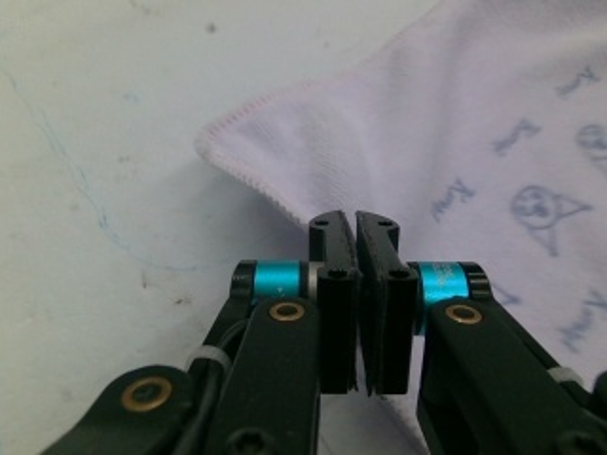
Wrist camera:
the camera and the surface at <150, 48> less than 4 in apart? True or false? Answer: False.
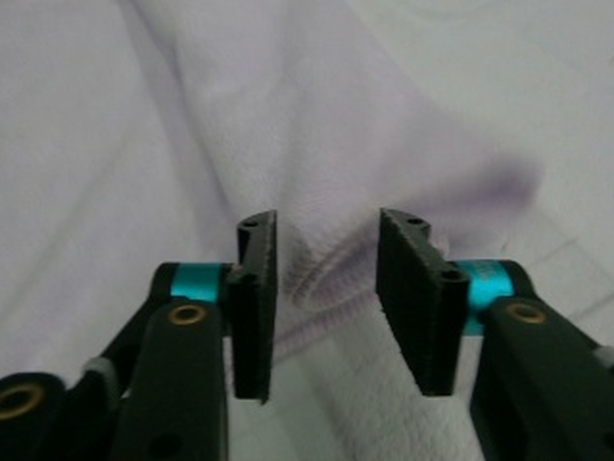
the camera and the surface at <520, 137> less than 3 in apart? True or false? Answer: False.
